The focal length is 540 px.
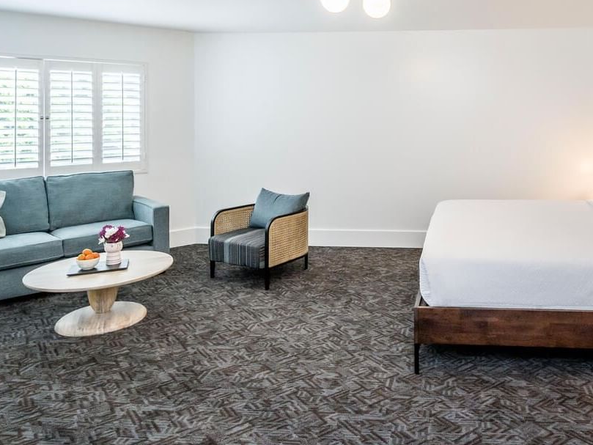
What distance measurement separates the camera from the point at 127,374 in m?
3.40

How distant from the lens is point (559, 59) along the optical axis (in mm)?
6234

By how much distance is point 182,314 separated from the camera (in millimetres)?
4477

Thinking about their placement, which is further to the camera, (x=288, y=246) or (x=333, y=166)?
(x=333, y=166)

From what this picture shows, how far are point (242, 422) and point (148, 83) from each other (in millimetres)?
4703

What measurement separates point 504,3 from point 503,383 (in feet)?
11.3

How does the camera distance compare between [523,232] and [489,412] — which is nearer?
[489,412]

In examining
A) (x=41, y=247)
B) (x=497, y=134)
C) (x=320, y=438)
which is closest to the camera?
(x=320, y=438)

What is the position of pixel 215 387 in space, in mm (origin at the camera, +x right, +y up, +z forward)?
(-480, -971, 3245)

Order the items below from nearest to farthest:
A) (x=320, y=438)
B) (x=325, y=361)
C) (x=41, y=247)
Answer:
1. (x=320, y=438)
2. (x=325, y=361)
3. (x=41, y=247)

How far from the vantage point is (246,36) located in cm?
666

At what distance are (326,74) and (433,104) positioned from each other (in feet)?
4.53

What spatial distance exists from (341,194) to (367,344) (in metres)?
3.26

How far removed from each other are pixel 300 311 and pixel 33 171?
3303 mm

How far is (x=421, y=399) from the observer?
10.1ft

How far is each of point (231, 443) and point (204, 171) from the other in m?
4.71

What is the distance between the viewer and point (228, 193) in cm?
700

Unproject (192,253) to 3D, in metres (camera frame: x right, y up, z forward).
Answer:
(-1.25, -0.37, 6.52)

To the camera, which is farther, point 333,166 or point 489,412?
point 333,166

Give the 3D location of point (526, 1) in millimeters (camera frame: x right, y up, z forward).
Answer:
(2097, 2009, 4775)

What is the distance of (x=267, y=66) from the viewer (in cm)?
672

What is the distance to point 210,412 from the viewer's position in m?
2.97

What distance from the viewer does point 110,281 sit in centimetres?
394
